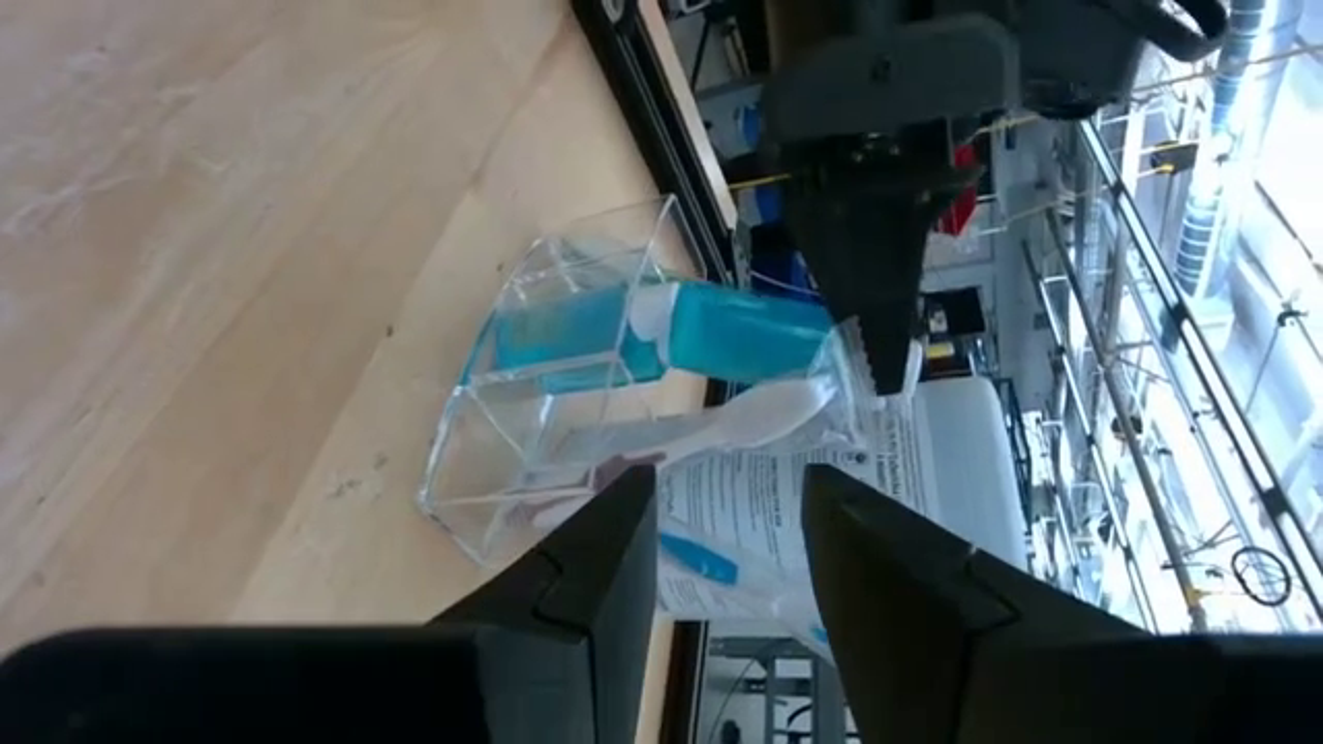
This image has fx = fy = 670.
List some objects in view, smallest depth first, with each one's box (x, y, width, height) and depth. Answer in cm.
blue liquid bottle: [670, 281, 163, 103], 25.4 cm
blue liquid bottle: [492, 285, 174, 108], 28.1 cm
clear acrylic organizer: [418, 198, 285, 368], 28.8 cm

